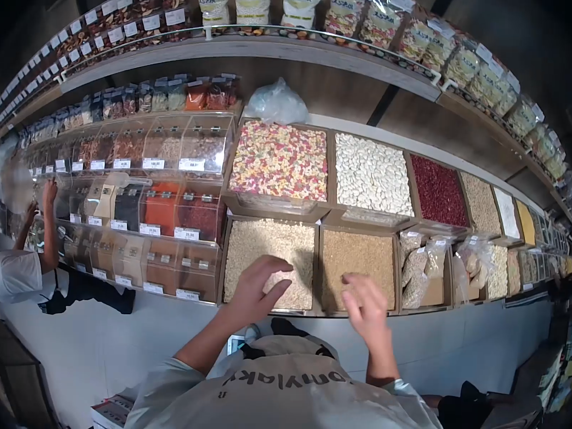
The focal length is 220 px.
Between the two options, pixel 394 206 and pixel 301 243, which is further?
pixel 301 243

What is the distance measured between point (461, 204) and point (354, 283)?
83.5 cm

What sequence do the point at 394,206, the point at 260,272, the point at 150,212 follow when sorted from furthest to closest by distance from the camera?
the point at 150,212, the point at 394,206, the point at 260,272

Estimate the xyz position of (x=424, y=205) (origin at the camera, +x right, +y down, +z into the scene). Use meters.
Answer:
(0.533, -0.042, 0.726)

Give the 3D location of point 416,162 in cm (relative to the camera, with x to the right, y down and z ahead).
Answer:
(54.8, -22.9, 79.0)

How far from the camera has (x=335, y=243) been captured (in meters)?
0.83

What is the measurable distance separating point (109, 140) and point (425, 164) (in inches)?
60.07

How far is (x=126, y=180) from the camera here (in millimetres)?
715

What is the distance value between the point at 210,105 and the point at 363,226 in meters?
0.77

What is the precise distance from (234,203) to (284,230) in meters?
0.22

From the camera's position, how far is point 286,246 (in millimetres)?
780

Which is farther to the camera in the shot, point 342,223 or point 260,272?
point 342,223

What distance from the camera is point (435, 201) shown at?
736 millimetres

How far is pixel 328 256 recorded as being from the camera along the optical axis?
803 millimetres

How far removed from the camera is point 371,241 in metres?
0.84

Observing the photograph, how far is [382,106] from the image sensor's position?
2.529ft

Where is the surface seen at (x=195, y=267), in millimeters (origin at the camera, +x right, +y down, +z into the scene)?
(-388, 219, 854)

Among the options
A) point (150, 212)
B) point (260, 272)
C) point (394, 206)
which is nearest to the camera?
point (260, 272)

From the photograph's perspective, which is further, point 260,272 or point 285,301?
point 285,301

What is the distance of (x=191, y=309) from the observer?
4.229 feet

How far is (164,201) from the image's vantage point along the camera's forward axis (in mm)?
762

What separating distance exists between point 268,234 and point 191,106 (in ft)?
1.95

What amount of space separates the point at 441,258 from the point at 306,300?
0.69 metres
